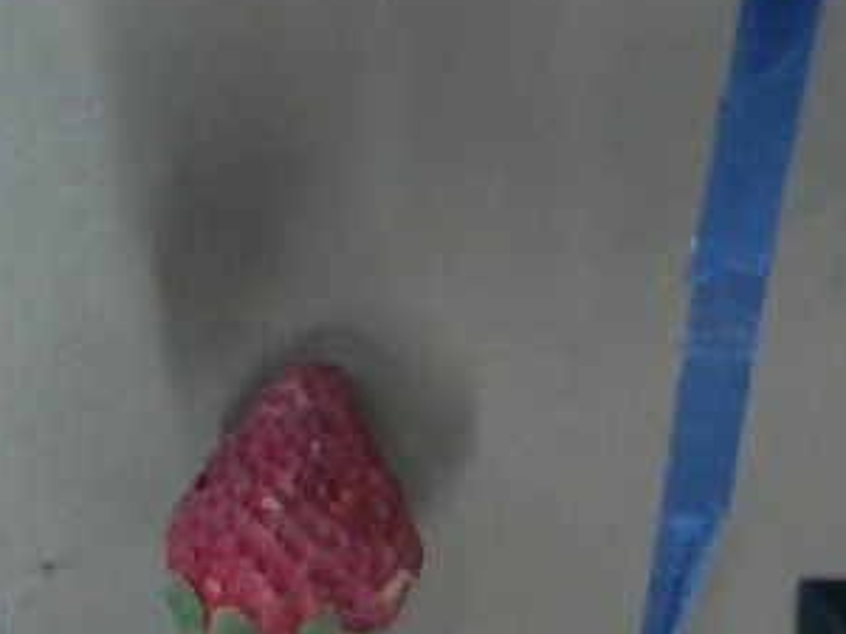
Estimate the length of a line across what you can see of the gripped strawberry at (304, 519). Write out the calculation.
Actual size ≈ 2.9 cm
Opposite edges: (203, 469), (415, 575)
Size in the image = √((415 - 203)² + (575 - 469)²) = 237 px
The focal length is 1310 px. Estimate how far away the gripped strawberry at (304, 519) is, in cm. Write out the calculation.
Depth = focal length × actual size / size in the image = 1310 × 2.9 / 237 = 16.0 cm
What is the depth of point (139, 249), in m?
0.168
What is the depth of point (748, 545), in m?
0.188
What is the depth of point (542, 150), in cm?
16.4
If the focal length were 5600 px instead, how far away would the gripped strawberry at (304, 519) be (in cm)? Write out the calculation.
Depth = focal length × actual size / size in the image = 5600 × 2.9 / 237 = 68.5 cm
